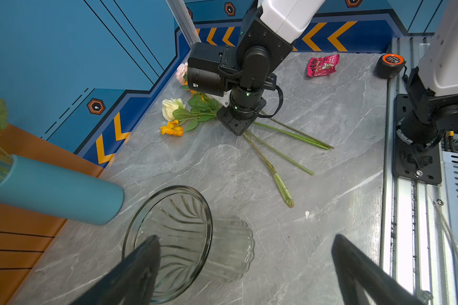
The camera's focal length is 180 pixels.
If air were blown at the blue vase from the outside inward toward the photo's middle, which way would the blue vase be pushed, left or right? Return JSON.
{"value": "right"}
If the wrist turned the camera toward the blue vase, would it be turning right or left? Return JSON.
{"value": "left"}
